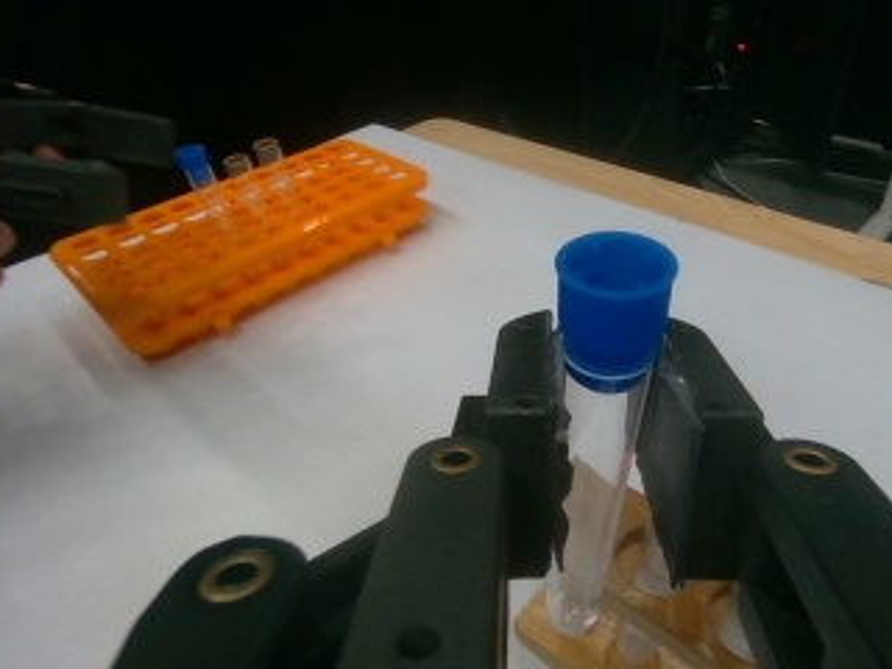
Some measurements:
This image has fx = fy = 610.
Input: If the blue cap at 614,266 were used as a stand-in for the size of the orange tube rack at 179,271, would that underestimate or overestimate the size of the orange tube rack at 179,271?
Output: underestimate
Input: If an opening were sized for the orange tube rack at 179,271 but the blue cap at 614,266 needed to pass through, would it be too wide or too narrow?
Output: too wide
